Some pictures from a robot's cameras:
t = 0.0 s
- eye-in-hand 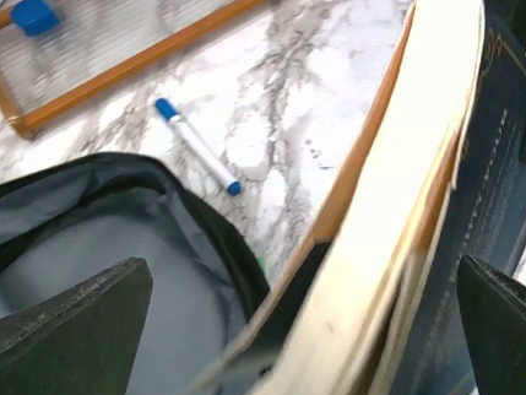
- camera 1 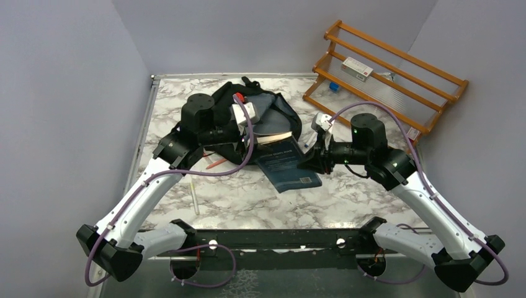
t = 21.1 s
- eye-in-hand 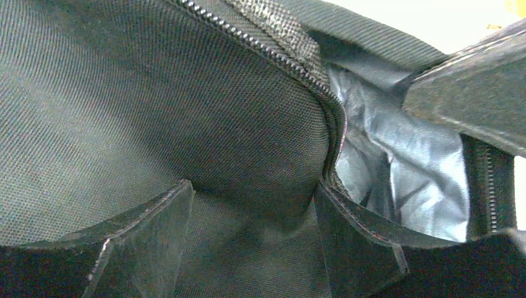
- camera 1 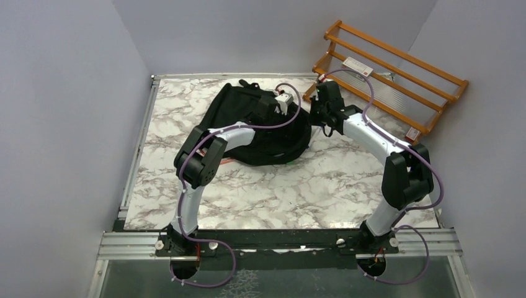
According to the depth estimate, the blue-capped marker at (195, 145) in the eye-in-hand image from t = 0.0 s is 55.0 centimetres from the camera.
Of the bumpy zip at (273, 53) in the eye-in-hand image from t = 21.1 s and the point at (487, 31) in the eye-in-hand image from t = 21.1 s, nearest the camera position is the bumpy zip at (273, 53) in the eye-in-hand image from t = 21.1 s.
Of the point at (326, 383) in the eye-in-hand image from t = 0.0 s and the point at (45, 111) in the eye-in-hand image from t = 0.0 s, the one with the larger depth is the point at (45, 111) in the eye-in-hand image from t = 0.0 s.
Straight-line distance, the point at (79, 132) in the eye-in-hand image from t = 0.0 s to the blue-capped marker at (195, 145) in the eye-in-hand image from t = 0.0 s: 13.8 centimetres.
